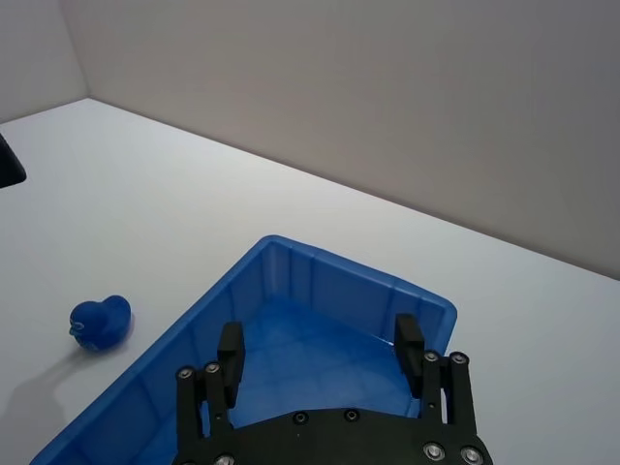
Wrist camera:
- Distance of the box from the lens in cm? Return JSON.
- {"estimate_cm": 34.6}
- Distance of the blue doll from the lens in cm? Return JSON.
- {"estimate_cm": 31.9}
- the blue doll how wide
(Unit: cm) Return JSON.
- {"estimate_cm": 4.7}
